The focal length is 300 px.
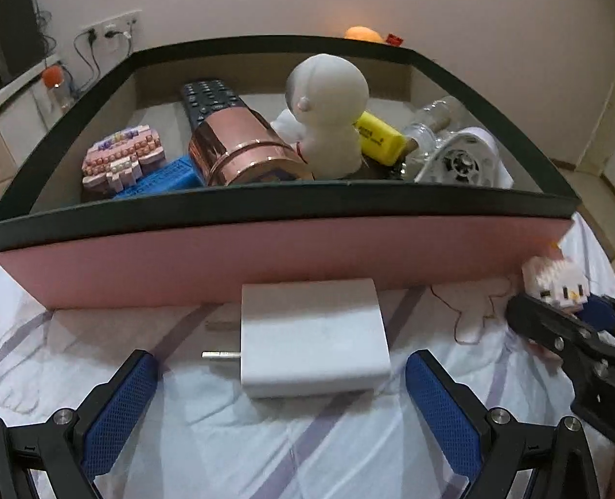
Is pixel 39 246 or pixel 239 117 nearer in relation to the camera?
pixel 39 246

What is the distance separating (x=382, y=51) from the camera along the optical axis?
0.24 meters

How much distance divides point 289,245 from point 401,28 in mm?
1390

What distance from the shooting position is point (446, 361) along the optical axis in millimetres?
108

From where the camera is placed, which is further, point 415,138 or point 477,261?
point 415,138

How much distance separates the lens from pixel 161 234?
0.08 metres

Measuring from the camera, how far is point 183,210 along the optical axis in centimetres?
7.7

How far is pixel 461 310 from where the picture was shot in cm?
12.4

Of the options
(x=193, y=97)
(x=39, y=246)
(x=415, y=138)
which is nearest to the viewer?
(x=39, y=246)

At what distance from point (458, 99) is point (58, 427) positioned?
0.29 meters

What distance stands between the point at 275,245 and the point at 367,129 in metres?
0.10

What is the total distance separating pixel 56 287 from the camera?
0.09 meters

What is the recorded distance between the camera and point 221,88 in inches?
8.08

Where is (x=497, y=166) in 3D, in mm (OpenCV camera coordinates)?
(95, -42, 122)

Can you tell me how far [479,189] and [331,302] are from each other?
6.5cm

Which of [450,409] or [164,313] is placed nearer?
[450,409]

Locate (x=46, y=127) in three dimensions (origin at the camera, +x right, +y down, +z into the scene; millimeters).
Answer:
(-875, -445, 673)

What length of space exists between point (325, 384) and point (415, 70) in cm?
29.0

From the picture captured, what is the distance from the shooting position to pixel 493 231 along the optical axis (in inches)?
3.98

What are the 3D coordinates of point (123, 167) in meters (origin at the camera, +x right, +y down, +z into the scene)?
(-0.093, -0.044, 0.130)

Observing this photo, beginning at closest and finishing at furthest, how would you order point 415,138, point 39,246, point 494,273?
point 39,246 → point 494,273 → point 415,138

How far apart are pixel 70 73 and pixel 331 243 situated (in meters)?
1.33

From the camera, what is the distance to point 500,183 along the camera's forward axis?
12.9cm
